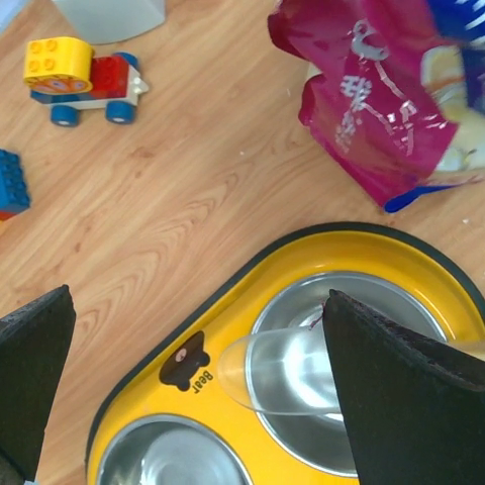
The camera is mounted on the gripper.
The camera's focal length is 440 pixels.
How far is the brick-built toy car near (76, 81) from my fingertips?
[A] 23 inches
[B] 11 inches
[C] 3 inches
[D] 6 inches
B
Must the jaws be moved left so they line up with the yellow double-bowl feeder near (174, 434)?
[A] Yes
[B] No
A
